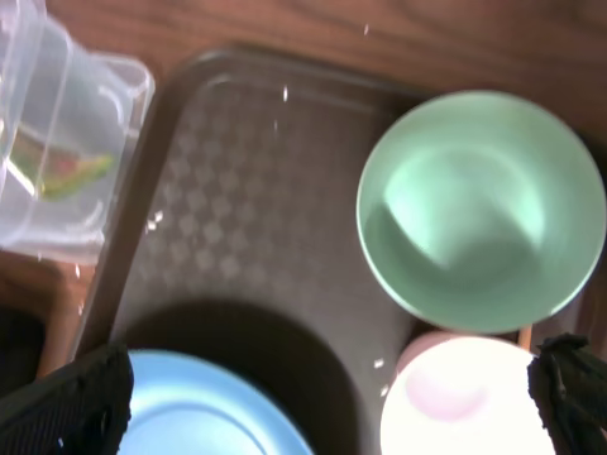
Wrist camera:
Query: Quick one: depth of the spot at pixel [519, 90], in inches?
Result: That's 10 in.
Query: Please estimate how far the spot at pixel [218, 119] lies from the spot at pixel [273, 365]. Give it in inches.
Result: ~7 in
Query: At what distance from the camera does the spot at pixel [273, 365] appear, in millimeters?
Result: Somewhere near 258 mm.
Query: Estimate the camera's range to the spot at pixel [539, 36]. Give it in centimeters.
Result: The spot at pixel [539, 36] sits about 25 cm away.
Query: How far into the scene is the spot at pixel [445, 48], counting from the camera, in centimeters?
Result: Around 26 cm.
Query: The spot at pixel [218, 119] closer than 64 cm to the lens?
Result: Yes.
